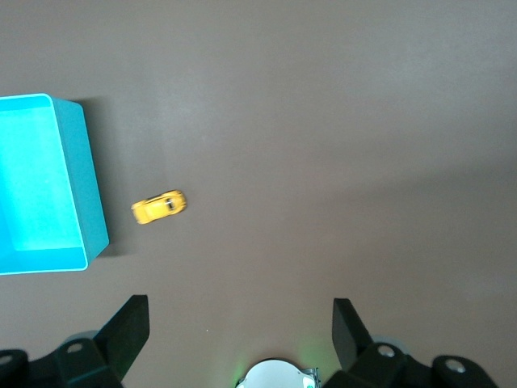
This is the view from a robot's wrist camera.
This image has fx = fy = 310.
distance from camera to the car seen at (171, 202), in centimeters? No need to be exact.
64 centimeters
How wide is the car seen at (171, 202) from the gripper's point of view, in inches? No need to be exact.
2 inches
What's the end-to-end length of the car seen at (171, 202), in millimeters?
109 millimeters
